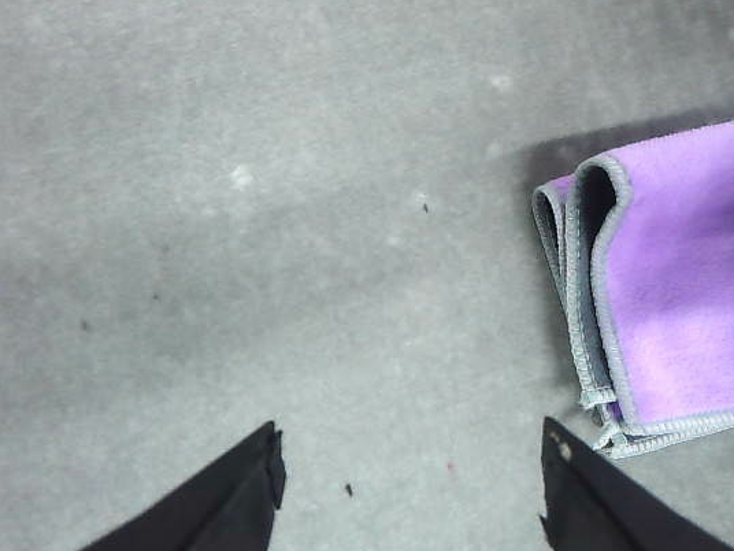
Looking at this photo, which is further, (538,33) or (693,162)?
(538,33)

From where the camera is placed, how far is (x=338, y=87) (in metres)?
0.284

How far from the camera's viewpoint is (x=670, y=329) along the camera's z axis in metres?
0.271

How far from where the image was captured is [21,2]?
0.276 metres

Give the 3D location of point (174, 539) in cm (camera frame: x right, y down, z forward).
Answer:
(-2.5, 3.5, 8.4)

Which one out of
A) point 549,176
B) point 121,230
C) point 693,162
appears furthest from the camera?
point 549,176

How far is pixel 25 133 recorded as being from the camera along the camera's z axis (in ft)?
0.882

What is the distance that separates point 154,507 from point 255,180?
0.198m

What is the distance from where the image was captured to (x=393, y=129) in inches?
11.19

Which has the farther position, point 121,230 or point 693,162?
point 121,230

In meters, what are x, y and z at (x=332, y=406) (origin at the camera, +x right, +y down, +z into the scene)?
(-0.015, 0.056, 0.265)

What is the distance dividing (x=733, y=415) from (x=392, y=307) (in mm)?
162

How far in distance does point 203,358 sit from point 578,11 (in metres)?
0.238

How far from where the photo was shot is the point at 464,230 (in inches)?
11.06

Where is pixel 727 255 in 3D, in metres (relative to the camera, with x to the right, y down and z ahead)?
(0.164, -0.009, 0.275)

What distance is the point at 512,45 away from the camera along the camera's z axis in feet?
0.968

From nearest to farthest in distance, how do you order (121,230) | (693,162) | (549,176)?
1. (693,162)
2. (121,230)
3. (549,176)

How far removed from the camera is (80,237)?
26.5 cm

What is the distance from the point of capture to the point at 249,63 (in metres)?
0.282

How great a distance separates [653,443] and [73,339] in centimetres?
25.3

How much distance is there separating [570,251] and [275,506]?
0.185 metres

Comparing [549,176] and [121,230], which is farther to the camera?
[549,176]
